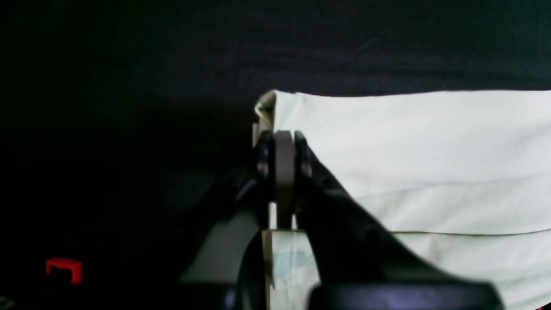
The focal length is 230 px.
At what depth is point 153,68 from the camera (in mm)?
186

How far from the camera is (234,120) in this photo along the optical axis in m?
0.188

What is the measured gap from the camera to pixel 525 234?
185 mm

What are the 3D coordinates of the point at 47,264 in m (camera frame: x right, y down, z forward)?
(-0.204, 0.094, 0.201)

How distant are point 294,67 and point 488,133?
15.3 cm

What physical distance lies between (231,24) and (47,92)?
0.540 ft

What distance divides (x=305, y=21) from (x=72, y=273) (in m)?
0.287

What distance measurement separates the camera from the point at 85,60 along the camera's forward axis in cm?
18.8

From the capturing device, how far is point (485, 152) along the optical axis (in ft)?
0.565

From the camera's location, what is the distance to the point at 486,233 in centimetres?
18.2

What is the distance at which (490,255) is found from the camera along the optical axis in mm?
184

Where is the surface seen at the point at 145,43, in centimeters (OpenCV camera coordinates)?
(-10.6, -9.0, 18.4)

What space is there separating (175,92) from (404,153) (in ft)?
0.601

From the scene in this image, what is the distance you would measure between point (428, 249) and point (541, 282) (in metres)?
0.109

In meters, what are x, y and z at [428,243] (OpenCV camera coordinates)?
(0.119, 0.069, 0.186)

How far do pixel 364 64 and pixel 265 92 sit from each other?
80 mm

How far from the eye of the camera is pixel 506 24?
176mm

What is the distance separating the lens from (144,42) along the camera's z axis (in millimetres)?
184
